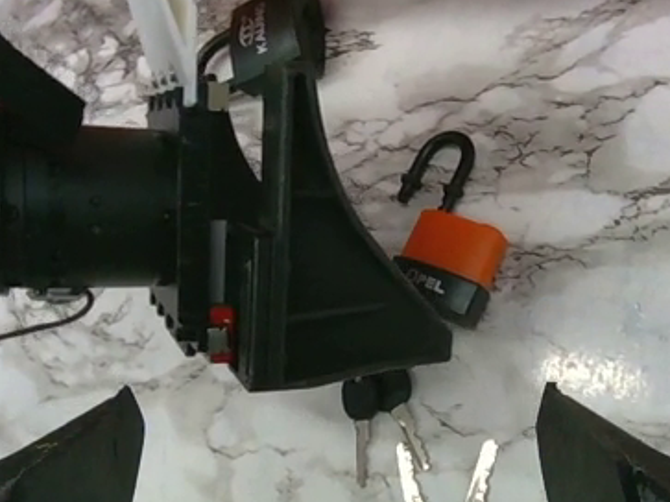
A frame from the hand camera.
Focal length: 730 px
The distance from the camera to the surface at (264,292) is 0.22 meters.
The surface at (456,336) sits 0.33 meters from the camera.
The distance from the camera to the surface at (384,157) is 0.37 meters.
In camera coordinates, the surface at (72,119) has a depth of 0.22 meters.
The distance between the camera and the surface at (102,495) comes out to 0.13 meters.
The z-distance from the camera to the surface at (397,490) is 0.32 meters.
The surface at (311,482) lies at roughly 0.34 meters from the camera.
Measured in 3D, the distance from the surface at (456,336) to the surface at (102,495) is 0.22 meters.
